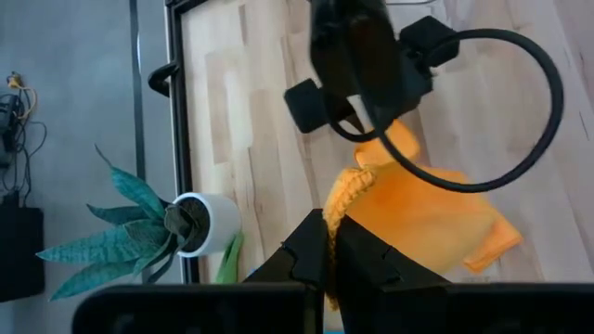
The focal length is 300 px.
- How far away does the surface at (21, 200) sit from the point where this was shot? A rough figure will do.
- It's roughly 230 centimeters from the lens.
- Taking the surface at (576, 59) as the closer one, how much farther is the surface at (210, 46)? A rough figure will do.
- Roughly 23 centimeters farther from the camera.
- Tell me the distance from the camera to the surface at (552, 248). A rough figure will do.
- Around 33 centimeters.
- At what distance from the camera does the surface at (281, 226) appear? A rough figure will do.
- That's 47 centimeters.
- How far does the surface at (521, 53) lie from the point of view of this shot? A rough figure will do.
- About 37 centimeters from the camera.
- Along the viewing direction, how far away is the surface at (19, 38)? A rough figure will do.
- 260 centimeters or so.
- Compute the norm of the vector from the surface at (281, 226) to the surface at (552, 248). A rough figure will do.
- ~34 centimeters
